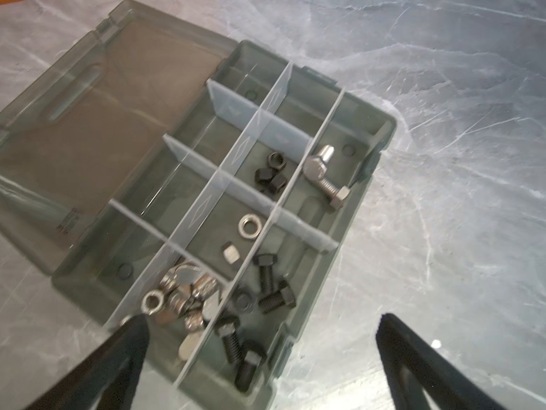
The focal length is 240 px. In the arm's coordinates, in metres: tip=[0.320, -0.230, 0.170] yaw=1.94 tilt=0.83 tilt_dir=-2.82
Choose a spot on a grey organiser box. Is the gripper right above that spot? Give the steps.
Grey organiser box: pixel (317, 278)
Where the gripper would land: (254, 306)
Gap right in the picture ≈ 0.057 m
Gap up in the picture ≈ 0.024 m
Picture right, in the arm's axes = (cos(yaw), sin(yaw)) = (cos(1.94), sin(1.94)) = (-0.361, 0.933)
Picture up, in the arm's axes = (-sin(yaw), cos(yaw)) = (-0.933, -0.361)
Move = gap right · picture right + gap up · picture up = 0.057 · (-0.361, 0.933) + 0.024 · (-0.933, -0.361) = (-0.043, 0.045) m
Target = tip + move = (0.320, -0.230) + (-0.043, 0.045) = (0.277, -0.185) m
Length of the move = √((-0.043)² + 0.045²) = 0.062 m
Lined up (within 0.02 m)? 0.062 ≥ 0.02, so no
